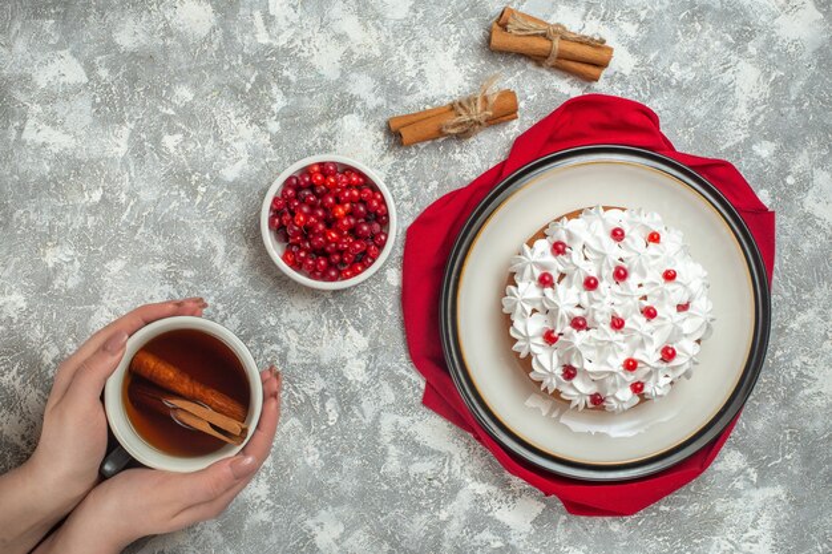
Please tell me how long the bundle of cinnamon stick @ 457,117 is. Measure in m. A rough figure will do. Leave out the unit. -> 0.09
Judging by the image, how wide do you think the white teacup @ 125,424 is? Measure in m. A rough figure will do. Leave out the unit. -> 0.09
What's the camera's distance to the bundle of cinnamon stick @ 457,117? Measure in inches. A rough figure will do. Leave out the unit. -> 32
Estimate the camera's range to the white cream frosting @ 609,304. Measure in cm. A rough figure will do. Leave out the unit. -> 74
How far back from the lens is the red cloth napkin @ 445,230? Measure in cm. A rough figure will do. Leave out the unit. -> 82
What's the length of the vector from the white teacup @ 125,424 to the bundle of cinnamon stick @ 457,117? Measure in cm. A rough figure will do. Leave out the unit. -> 30
